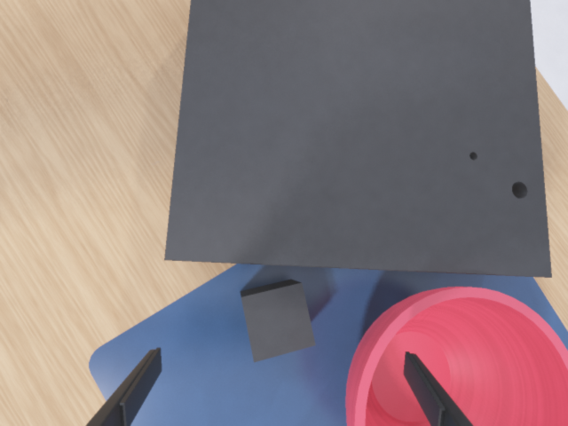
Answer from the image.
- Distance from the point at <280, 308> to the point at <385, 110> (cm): 13
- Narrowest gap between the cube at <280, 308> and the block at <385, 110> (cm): 1
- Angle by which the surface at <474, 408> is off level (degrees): 51
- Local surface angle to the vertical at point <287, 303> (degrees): 90
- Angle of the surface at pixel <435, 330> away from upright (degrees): 44
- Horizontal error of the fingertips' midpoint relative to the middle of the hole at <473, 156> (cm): 15
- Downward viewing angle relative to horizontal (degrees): 78
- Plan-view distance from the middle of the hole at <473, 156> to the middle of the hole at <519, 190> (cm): 3
